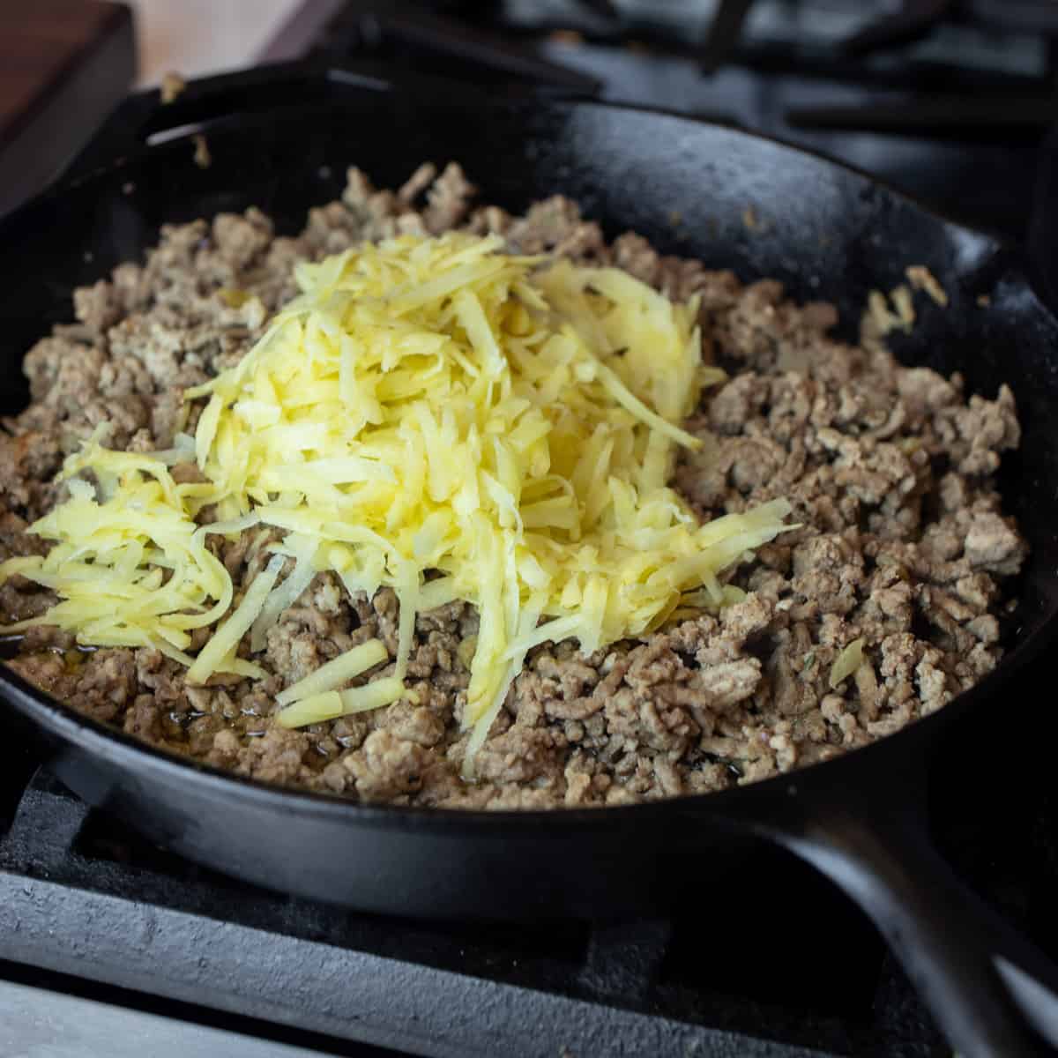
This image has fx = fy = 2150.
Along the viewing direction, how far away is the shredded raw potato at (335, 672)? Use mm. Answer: 522 millimetres
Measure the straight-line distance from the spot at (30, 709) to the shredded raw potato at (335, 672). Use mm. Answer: 84 millimetres
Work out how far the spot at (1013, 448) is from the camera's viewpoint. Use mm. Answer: 599 millimetres
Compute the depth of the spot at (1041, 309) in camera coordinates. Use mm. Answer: 599 millimetres
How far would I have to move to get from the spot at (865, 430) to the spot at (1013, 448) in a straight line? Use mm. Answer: 41 millimetres
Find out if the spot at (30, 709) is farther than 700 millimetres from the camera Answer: No
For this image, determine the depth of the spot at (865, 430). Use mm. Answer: 602 millimetres
